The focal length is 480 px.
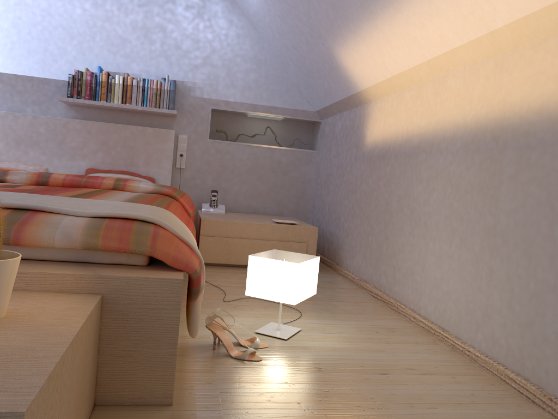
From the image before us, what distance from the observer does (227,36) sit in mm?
4248

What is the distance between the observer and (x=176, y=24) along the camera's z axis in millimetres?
4159

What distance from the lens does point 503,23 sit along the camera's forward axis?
182 centimetres

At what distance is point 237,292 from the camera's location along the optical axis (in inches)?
108

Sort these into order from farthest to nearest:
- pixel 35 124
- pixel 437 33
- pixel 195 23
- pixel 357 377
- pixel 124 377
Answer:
pixel 195 23 → pixel 35 124 → pixel 437 33 → pixel 357 377 → pixel 124 377

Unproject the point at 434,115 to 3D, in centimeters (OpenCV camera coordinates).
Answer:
(78, -47, 243)

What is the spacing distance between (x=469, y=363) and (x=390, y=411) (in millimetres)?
634

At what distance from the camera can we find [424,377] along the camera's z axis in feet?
5.66

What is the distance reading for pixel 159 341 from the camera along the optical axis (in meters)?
1.33

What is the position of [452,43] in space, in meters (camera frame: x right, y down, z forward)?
(0.77, -0.74, 2.15)

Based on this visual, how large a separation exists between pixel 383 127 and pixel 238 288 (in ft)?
4.42

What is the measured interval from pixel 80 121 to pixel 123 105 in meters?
0.40

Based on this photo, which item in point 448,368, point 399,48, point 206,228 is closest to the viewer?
point 448,368

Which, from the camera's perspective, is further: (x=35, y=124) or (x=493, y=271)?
(x=35, y=124)

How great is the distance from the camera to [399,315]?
2549 millimetres

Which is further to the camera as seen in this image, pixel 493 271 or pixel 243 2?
pixel 243 2

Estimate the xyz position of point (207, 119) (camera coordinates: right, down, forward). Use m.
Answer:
(-0.63, -0.80, 4.27)

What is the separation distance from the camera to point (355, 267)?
3.34 m

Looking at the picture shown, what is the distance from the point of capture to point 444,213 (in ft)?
7.43

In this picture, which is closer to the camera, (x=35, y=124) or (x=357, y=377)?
(x=357, y=377)

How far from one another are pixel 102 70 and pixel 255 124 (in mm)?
1445

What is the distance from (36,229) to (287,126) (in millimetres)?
3574

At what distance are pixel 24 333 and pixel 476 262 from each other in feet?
5.50
